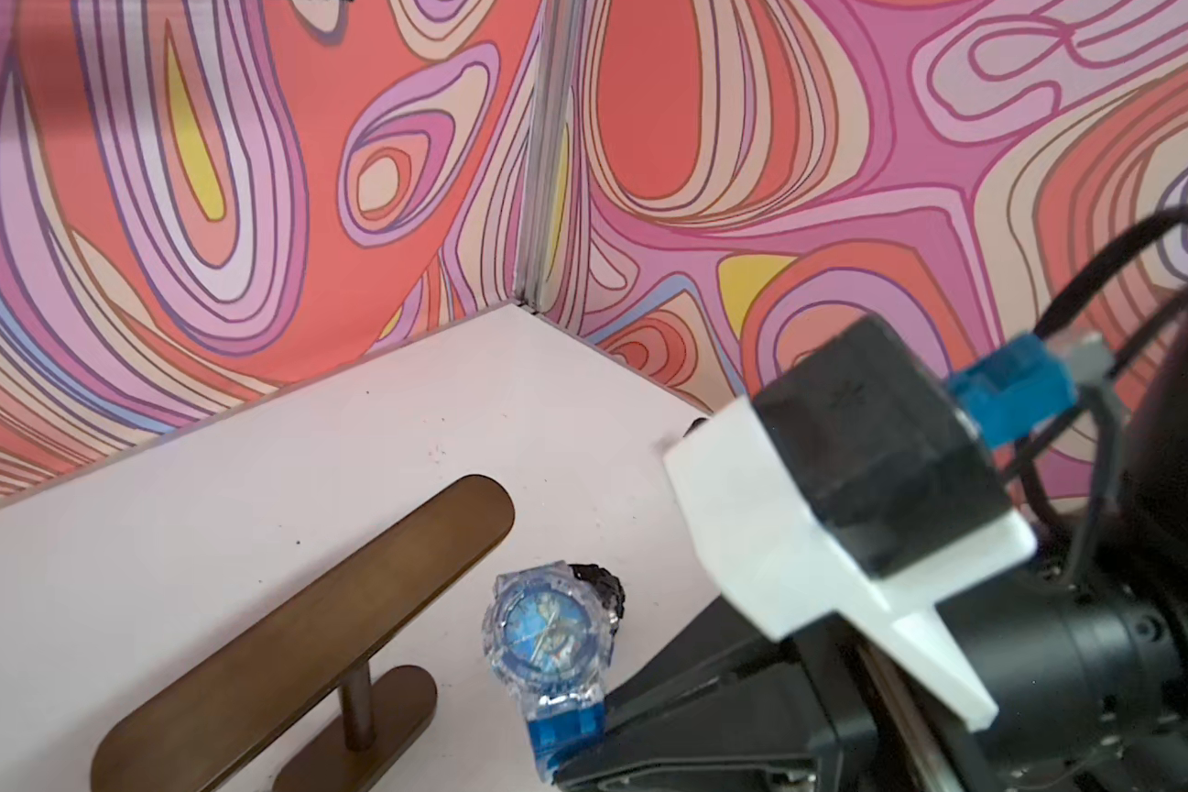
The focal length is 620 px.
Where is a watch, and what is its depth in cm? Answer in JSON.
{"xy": [545, 643], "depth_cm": 18.1}
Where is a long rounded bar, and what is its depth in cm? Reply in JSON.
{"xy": [303, 643], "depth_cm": 29.9}
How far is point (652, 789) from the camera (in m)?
0.190
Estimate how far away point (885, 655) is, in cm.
15.2
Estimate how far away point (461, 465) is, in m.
0.648
